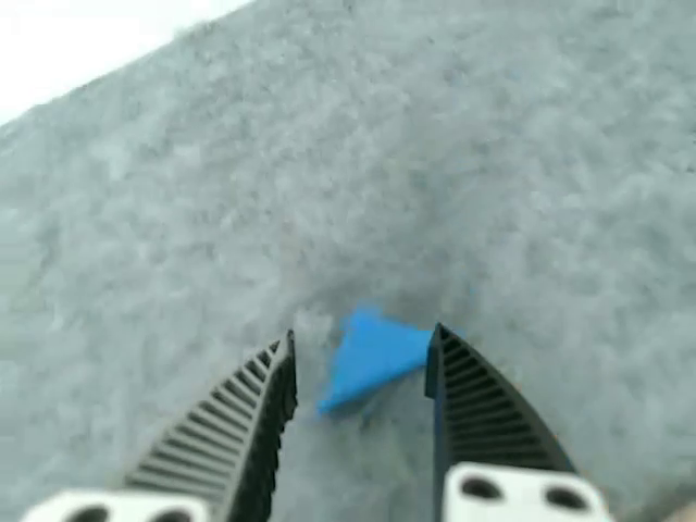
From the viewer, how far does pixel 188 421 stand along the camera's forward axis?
8.9cm

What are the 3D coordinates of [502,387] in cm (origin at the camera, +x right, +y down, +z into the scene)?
(3.3, 2.6, 9.9)

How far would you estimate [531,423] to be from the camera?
9.0cm

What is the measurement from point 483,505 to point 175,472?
0.05m

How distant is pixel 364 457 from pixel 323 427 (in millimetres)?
16

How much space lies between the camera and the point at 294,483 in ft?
0.51

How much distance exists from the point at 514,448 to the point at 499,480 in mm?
14

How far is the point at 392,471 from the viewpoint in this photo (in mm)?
154

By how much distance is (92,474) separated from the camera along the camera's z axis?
174mm

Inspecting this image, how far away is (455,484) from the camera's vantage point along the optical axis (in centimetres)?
7.1

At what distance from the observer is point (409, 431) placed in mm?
158

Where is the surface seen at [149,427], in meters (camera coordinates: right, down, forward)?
(-0.067, 0.062, 0.178)

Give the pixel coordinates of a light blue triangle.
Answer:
(373, 352)

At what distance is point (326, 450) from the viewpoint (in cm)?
15.9

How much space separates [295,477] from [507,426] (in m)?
0.09
